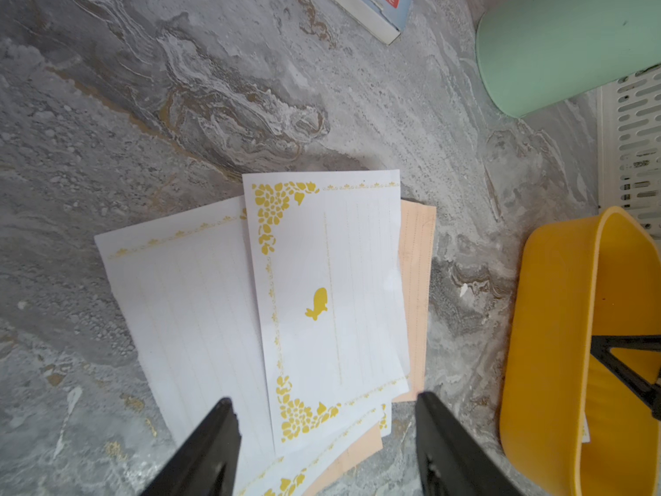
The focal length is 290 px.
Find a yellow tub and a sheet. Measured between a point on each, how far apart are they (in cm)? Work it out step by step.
Yellow tub: at (593, 277), depth ≈ 22.2 cm
Sheet: at (324, 223), depth ≈ 17.9 cm
Offset in the image plane ≈ 20.6 cm
Depth offset = 22.2 − 17.9 = 4.3 cm
Total distance = √(offset in the image plane² + depth offset²) = √(20.6² + 4.3²) = 21.0 cm
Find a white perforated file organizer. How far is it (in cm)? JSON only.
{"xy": [645, 126], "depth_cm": 35.0}
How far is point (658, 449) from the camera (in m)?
0.26
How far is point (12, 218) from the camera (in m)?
0.12
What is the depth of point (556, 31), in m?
0.22
